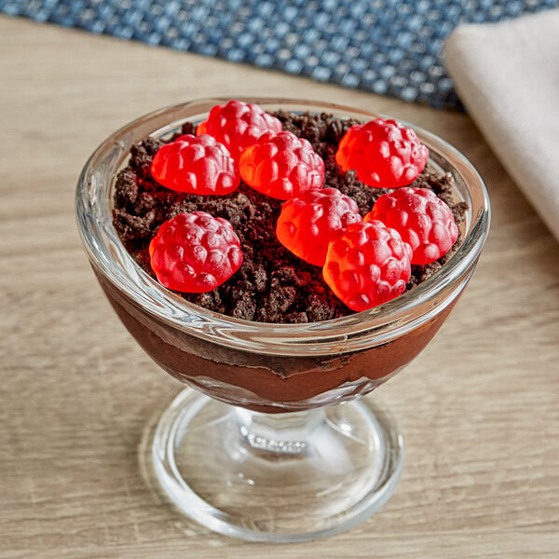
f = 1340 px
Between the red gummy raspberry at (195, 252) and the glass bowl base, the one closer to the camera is the red gummy raspberry.
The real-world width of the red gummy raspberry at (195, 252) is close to 0.018 m.
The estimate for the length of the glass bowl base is 0.063 m.
